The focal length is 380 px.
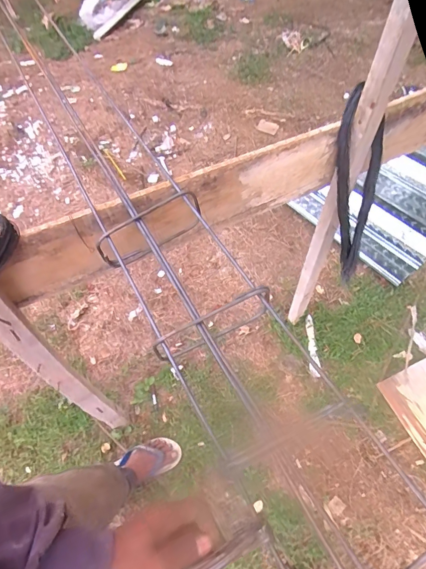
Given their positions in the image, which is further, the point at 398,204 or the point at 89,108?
the point at 89,108

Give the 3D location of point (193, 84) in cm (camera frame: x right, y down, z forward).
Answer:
(-10.9, -112.5, 212.8)

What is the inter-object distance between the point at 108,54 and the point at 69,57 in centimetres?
24.7

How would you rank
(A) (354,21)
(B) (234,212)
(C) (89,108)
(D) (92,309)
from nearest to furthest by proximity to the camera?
1. (B) (234,212)
2. (D) (92,309)
3. (C) (89,108)
4. (A) (354,21)

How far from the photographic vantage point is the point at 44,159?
1.873 metres

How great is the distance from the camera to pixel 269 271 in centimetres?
151.9

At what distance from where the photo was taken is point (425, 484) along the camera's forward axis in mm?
1136

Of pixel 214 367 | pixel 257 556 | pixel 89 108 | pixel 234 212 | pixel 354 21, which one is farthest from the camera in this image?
pixel 354 21

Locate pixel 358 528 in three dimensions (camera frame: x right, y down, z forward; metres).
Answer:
(0.413, 0.690, 1.082)

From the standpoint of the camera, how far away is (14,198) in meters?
1.773

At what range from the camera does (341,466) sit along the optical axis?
45.69 inches

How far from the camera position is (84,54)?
91.45 inches

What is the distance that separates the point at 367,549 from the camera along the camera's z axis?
1.057 metres

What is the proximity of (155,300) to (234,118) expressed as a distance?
112.8 centimetres

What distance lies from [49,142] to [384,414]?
191.6cm

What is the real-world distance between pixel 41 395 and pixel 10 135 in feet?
4.581

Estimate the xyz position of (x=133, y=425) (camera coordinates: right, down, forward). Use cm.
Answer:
(-26.2, 46.3, 125.8)

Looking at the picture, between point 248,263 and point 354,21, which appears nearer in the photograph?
point 248,263

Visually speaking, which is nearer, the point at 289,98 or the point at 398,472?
the point at 398,472

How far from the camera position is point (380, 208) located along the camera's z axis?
161.7cm

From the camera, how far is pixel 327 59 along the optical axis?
2.183 meters

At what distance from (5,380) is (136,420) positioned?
0.501m

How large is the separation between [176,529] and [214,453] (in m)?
0.888
